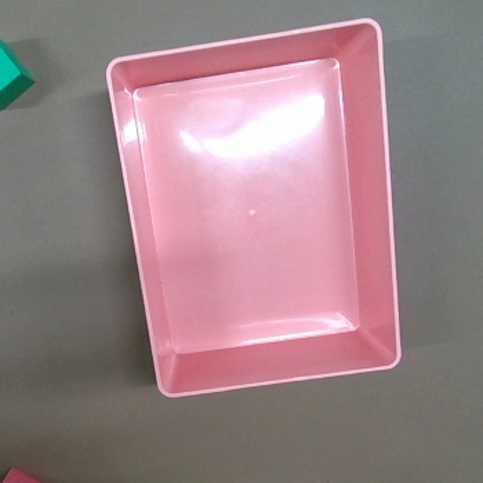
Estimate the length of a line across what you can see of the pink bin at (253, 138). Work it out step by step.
True span ≈ 32.4 cm
Opposite edges: (241, 40), (295, 379)
Span in the image = √((295 - 241)² + (379 - 40)²) = 343 px
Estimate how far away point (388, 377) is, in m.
0.63
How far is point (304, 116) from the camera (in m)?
0.56
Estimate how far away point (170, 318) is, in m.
0.62
